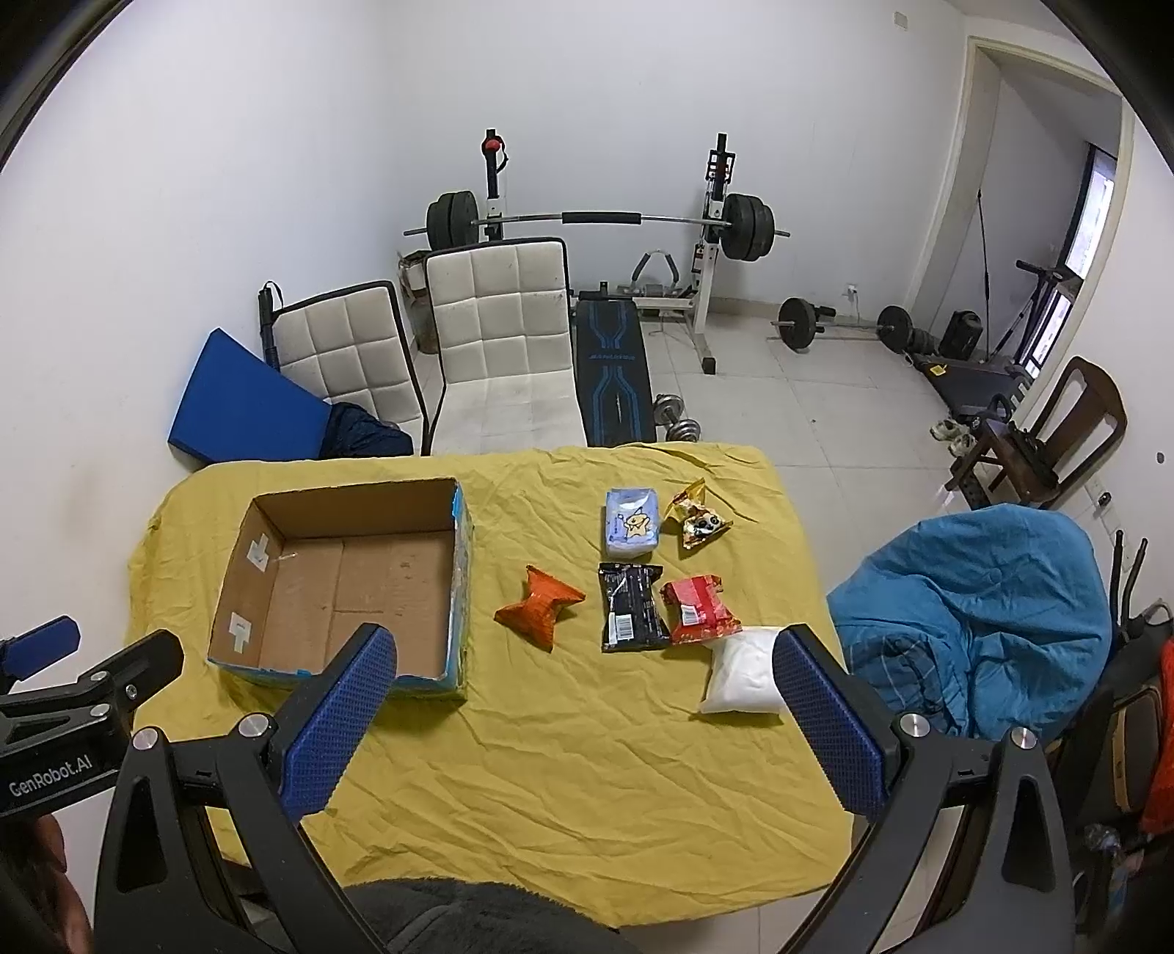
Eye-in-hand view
Prompt: Would you mind estimating how wide the light blue pack located at 632,523 is?
Response: Edge to edge, the light blue pack located at 632,523 spans 0.074 metres.

Prompt: How far is the light blue pack located at 632,523 from me, looking through this camera?
Response: From where the picture was taken, the light blue pack located at 632,523 is about 0.603 metres away.

Prompt: What's the depth to the red packet located at 698,611?
Response: The z-distance from the camera to the red packet located at 698,611 is 0.504 metres.

Prompt: Is it the yellow packet located at 695,516 or the white bag located at 742,672 that's closer to the camera?
Response: In the depth comparison of the yellow packet located at 695,516 and the white bag located at 742,672, the closer one is the white bag.

Prompt: I'd like the distance from the camera to the orange packet located at 540,606.
Response: The photo places the orange packet located at 540,606 at a depth of 0.521 metres.

Prompt: Is the yellow-covered table located at 588,771 or is the empty cardboard box located at 345,588 the farther one from the camera?
Response: Given the yellow-covered table located at 588,771 and the empty cardboard box located at 345,588, the farther one from the lens is the empty cardboard box.

